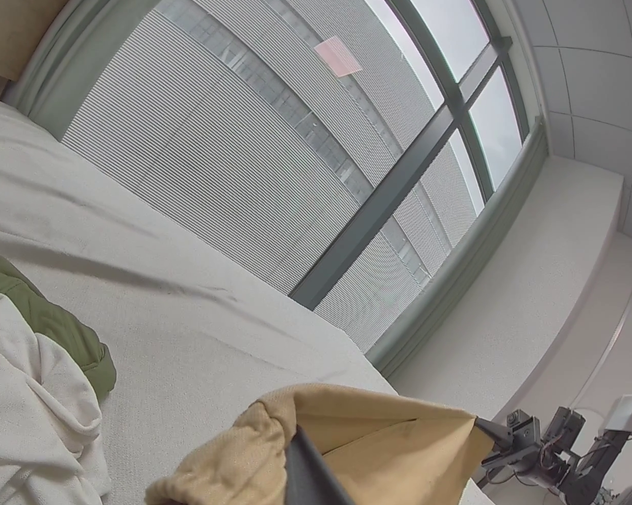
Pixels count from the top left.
Question: Nearer to camera: the point at [203, 279], or the point at [335, 49]?
Answer: The point at [203, 279] is closer to the camera.

Question: What's the depth of the point at [301, 44] in this frame (mm)?
Answer: The camera is 1055 millimeters from the point at [301, 44].

Question: What distance is the point at [220, 389] from the camera at (mm)?
Answer: It's 279 millimeters away.

Question: Depth estimate for the point at [431, 196], please. [mm]
Answer: Maybe 1706 millimeters.

